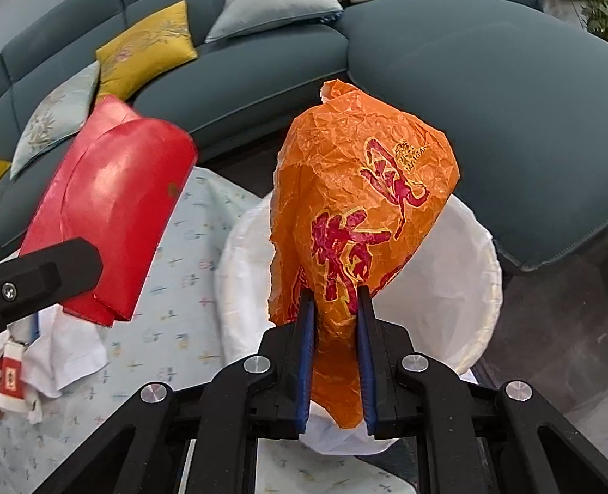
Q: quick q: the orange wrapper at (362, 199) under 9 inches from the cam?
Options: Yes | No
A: Yes
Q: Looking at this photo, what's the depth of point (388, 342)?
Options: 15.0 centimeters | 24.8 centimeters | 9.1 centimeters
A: 9.1 centimeters
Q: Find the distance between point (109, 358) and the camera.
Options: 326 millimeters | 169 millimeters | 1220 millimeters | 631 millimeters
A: 326 millimeters
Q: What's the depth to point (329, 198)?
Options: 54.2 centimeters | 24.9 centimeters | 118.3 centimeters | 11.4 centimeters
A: 11.4 centimeters
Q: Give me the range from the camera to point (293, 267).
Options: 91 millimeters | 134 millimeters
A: 134 millimeters
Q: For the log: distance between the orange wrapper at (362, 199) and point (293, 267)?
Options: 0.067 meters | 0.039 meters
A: 0.039 meters
